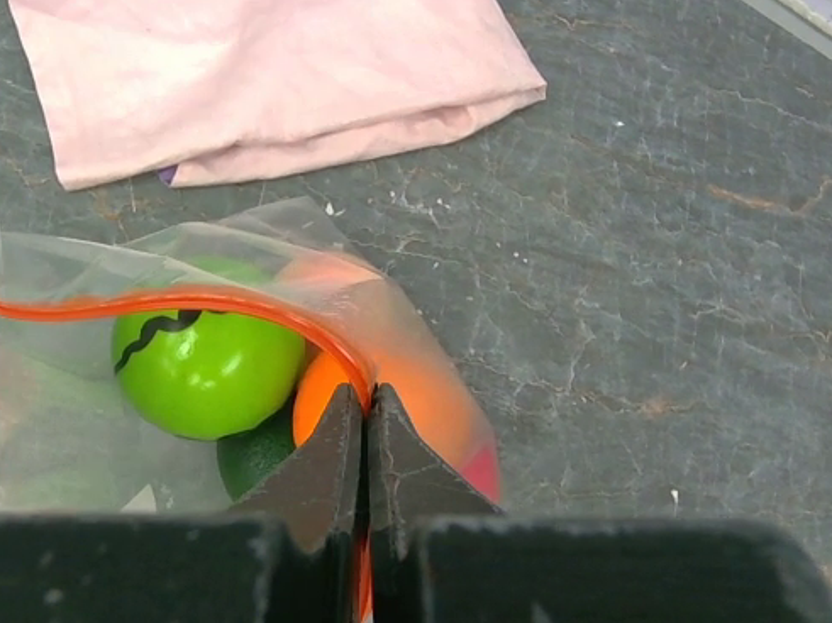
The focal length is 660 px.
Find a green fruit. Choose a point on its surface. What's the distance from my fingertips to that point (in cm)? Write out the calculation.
Where the fingertips would meet: pixel (366, 392), depth ≈ 14.9 cm
Green fruit: pixel (207, 374), depth ≈ 26.5 cm
Forward = object depth - fingertip depth = 26.5 - 14.9 = 11.6 cm
Right of the fingertips ≈ -6.5 cm
Down from the fingertips ≈ 0.6 cm
Straight-line distance = sqrt(forward^2 + right^2 + down^2) = sqrt(11.6^2 + (-6.5)^2 + 0.6^2) = 13.3 cm
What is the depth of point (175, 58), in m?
0.398
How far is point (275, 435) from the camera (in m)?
0.312
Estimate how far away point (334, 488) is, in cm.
8.8
